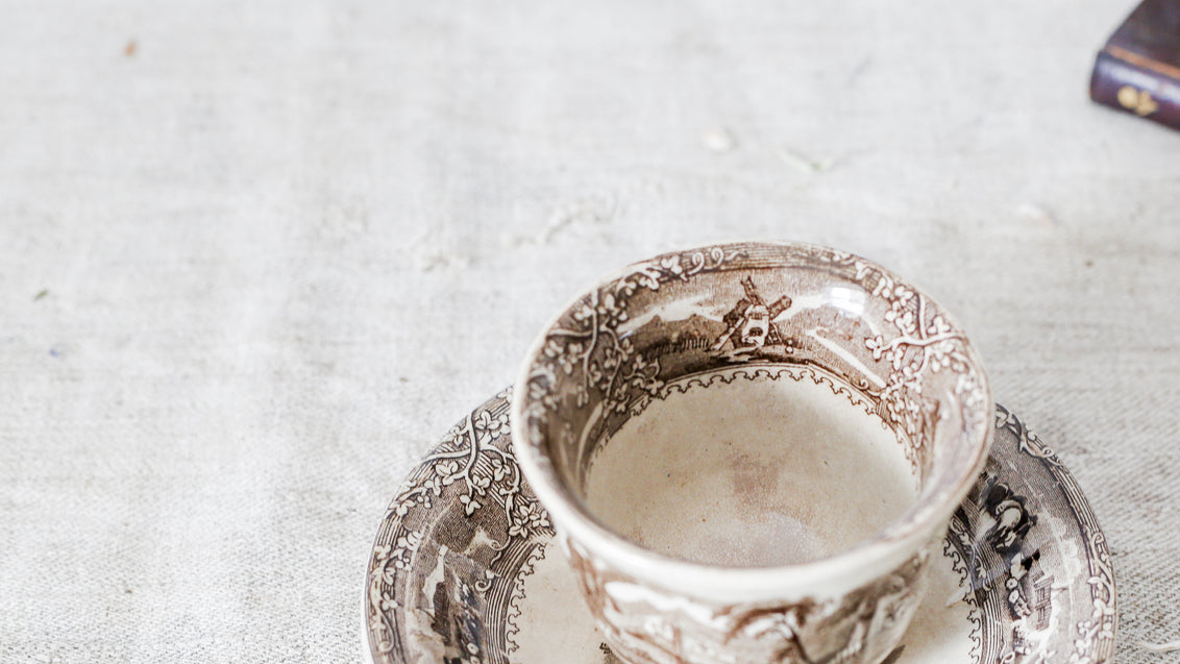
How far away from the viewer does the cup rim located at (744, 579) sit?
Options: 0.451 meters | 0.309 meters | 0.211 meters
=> 0.309 meters
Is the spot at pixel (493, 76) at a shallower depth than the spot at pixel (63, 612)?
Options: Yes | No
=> No
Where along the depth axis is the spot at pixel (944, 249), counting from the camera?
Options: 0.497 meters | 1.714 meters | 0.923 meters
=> 0.497 meters
